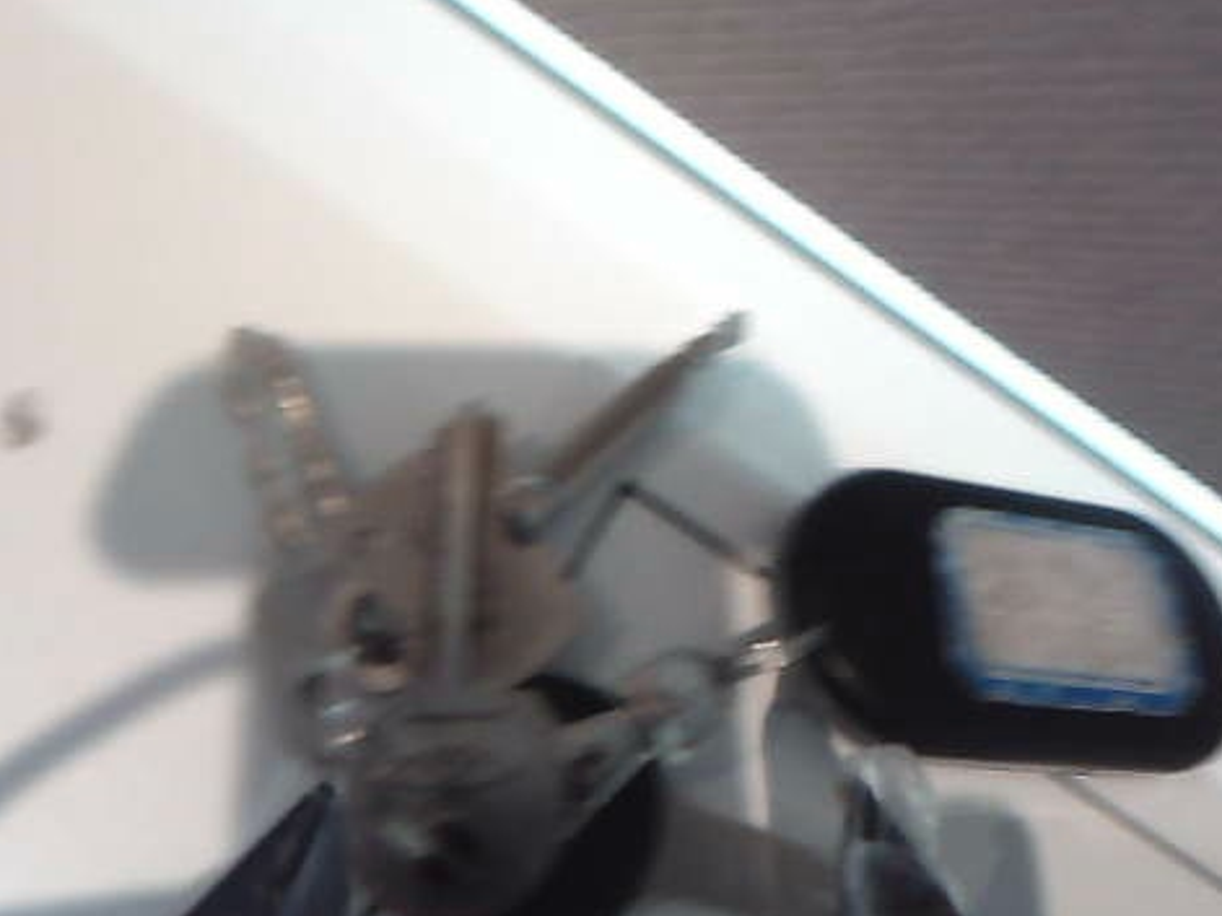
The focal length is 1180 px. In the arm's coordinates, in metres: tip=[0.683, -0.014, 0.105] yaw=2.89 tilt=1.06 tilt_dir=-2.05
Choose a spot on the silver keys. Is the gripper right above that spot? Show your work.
Silver keys: pixel (452, 582)
Spot straight below the gripper: (519, 824)
Error right in the image ≈ -0.008 m
Error up in the image ≈ 0.026 m
Image right, in the arm's axes = (cos(yaw), sin(yaw)) = (cos(2.89), sin(2.89)) = (-0.969, 0.249)
Image up, in the arm's axes = (-sin(yaw), cos(yaw)) = (-0.249, -0.969)
Move = error right * image right + error up * image up = -0.008 * (-0.969, 0.249) + 0.026 * (-0.249, -0.969) = (0.001, -0.027) m
Target = tip + move = (0.683, -0.014) + (0.001, -0.027) = (0.684, -0.041) m
Length of the move = sqrt(0.001^2 + (-0.027)^2) = 0.027 m
Lined up (within 0.02 m)? 0.027 >= 0.02, so no
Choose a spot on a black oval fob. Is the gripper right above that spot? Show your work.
Black oval fob: pixel (1023, 618)
Spot straight below the gripper: (519, 824)
Error right in the image ≈ 0.062 m
Error up in the image ≈ 0.027 m
Image right, in the arm's axes = (cos(yaw), sin(yaw)) = (cos(2.89), sin(2.89)) = (-0.969, 0.249)
Image up, in the arm's axes = (-sin(yaw), cos(yaw)) = (-0.249, -0.969)
Move = error right * image right + error up * image up = 0.062 * (-0.969, 0.249) + 0.027 * (-0.249, -0.969) = (-0.067, -0.011) m
Target = tip + move = (0.683, -0.014) + (-0.067, -0.011) = (0.616, -0.025) m
Length of the move = sqrt((-0.067)^2 + (-0.011)^2) = 0.068 m
Lined up (within 0.02 m)? 0.068 >= 0.02, so no
